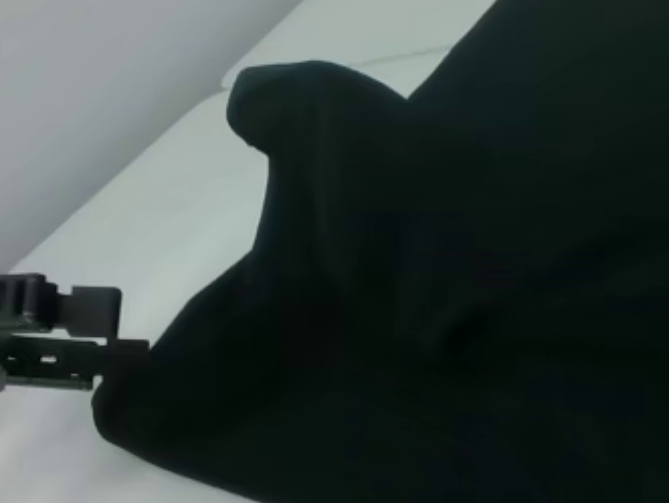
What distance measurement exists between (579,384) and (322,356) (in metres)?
0.123

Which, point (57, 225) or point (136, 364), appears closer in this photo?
point (136, 364)

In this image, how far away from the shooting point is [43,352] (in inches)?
19.75

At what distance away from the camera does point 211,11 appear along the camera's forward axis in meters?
0.936

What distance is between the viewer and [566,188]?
1.416ft

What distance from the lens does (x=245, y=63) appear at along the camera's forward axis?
0.889m

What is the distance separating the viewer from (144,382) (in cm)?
49.9

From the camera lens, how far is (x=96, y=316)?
0.497 meters

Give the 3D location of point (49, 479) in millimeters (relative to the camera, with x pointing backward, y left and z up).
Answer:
(-523, 119, -96)

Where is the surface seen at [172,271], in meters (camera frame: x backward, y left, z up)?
(-0.634, 0.083, -0.010)

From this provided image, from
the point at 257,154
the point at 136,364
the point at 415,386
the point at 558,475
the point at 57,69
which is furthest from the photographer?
the point at 57,69

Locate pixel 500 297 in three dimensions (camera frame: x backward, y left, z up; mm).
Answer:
(-401, -54, -15)

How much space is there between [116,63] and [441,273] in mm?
527

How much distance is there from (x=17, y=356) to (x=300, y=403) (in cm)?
13.4

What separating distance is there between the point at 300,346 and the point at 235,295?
4.9cm

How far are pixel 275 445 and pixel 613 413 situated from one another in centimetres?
13.1

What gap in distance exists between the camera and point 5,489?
0.541 metres

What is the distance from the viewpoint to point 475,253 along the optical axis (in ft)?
1.415

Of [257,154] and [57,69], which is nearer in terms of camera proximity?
[257,154]

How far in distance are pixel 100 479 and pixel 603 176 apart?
231mm

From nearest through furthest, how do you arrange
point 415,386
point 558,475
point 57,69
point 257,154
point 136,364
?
point 558,475 → point 415,386 → point 136,364 → point 257,154 → point 57,69

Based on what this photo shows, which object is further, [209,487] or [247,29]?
[247,29]

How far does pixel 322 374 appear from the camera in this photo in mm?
437
